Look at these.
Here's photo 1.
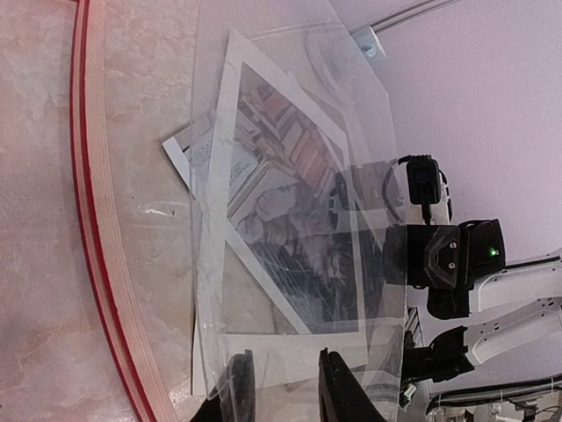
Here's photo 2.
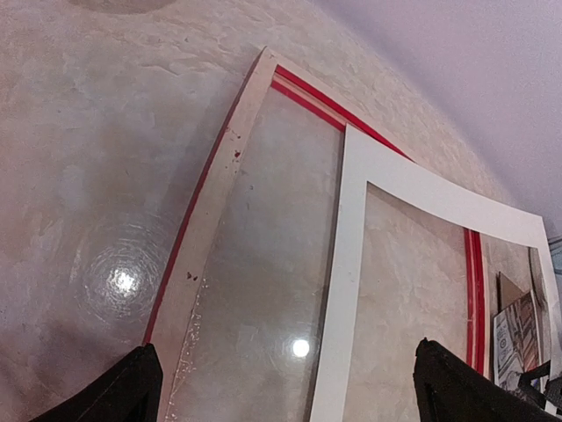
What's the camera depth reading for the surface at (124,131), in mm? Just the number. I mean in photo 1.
209
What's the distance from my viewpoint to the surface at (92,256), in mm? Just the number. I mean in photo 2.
132
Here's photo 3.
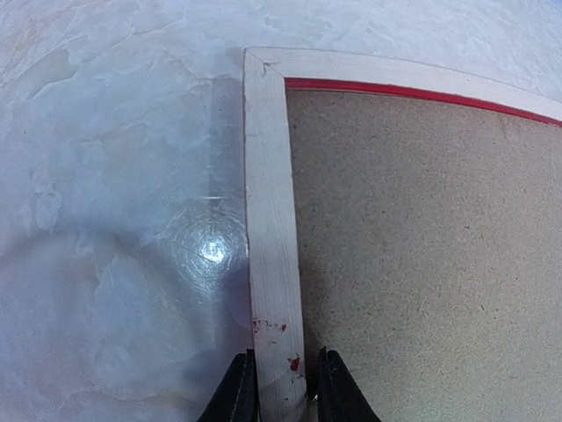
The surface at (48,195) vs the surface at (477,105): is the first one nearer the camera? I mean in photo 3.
yep
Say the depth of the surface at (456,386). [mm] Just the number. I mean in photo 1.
655
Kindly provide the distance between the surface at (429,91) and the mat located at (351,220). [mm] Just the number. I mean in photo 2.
345
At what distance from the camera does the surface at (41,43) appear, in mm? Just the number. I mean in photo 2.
144
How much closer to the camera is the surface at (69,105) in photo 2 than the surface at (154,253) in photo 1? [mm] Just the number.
61
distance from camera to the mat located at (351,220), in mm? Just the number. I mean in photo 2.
236
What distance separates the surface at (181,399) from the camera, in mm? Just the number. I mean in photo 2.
130
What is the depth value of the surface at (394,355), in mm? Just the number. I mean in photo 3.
103
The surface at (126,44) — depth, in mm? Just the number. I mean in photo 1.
221
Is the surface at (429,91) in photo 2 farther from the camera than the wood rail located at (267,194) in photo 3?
yep
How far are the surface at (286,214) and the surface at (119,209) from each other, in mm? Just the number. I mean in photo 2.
105
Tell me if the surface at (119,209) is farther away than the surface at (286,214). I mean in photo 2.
nope
